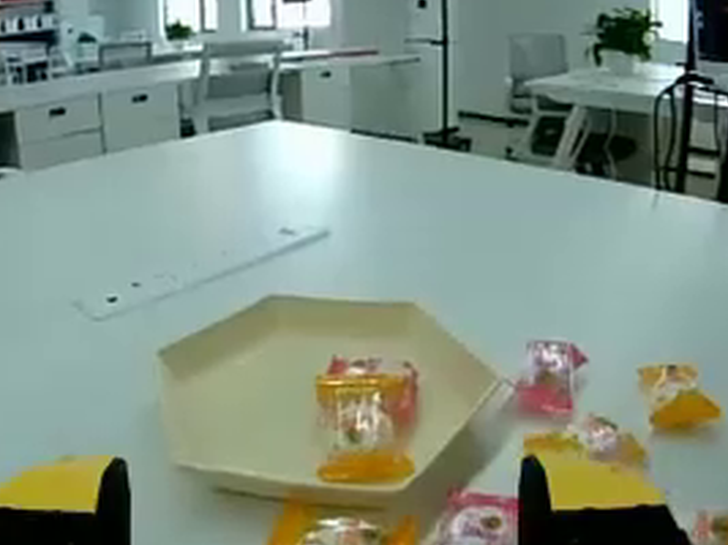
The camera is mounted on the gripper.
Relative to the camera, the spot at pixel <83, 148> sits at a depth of 7.2 feet.
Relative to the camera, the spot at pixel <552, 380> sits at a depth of 1.2 feet.
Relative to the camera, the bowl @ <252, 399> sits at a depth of 1.2 feet.
